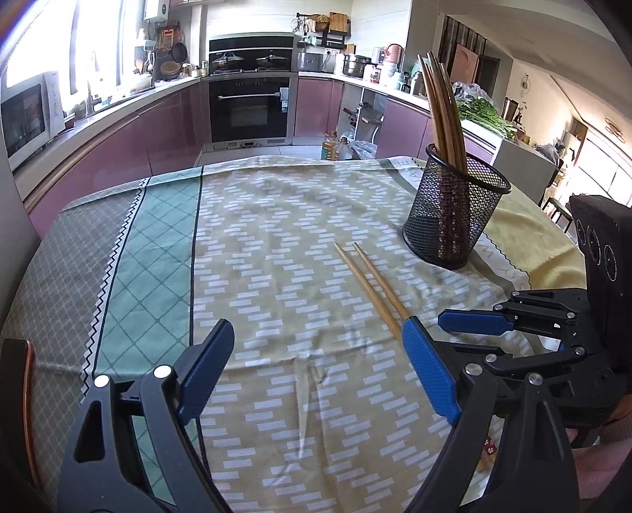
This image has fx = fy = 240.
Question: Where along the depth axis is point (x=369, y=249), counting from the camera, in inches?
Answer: 8.7in or so.

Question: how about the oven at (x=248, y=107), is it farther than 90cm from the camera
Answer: yes

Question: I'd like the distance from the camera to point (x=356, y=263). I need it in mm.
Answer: It's 205mm away.

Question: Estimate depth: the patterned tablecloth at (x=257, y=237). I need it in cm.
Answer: Close to 21.5cm.

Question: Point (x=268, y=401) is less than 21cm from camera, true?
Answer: yes

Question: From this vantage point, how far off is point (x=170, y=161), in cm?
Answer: I'd say 110.5cm.

